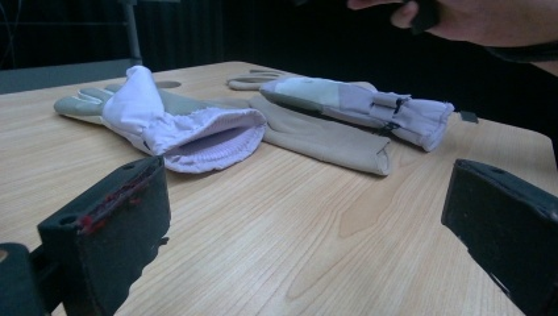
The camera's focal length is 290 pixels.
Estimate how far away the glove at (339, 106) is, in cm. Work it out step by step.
Physical size ~ 23.2 cm
Opposite edges: (260, 90), (444, 128)
Apparent size = sqrt((444 - 260)**2 + (128 - 90)**2) = 188 px
Depth = focal length * physical size / apparent size = 290 * 23.2 / 188 = 35.8 cm
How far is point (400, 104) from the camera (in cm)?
32.3
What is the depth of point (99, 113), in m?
0.298
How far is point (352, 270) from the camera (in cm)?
16.5
